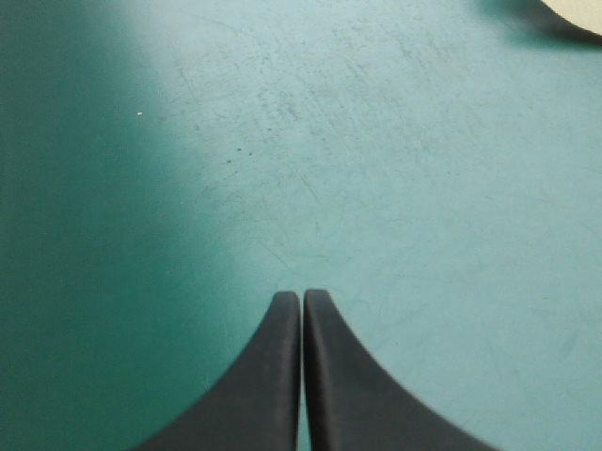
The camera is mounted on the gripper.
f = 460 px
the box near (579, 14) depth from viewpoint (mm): 380
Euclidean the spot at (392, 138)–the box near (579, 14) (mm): 192
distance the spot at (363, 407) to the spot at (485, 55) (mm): 389
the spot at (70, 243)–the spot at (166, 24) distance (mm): 263
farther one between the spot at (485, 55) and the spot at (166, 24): spot at (166, 24)
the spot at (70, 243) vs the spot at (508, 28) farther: spot at (508, 28)
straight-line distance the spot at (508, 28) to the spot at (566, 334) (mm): 282
